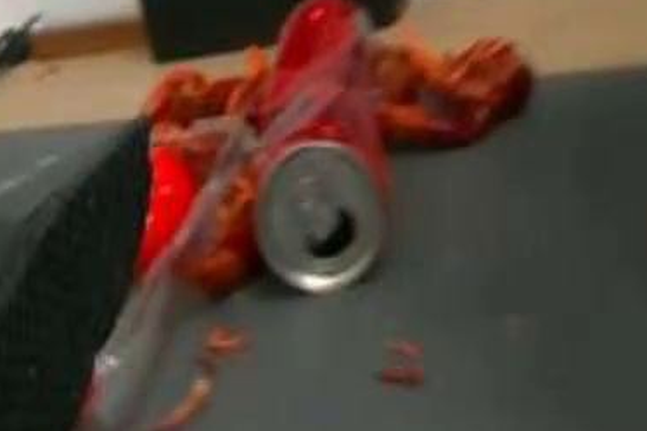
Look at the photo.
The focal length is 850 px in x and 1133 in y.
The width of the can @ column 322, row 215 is two inches.
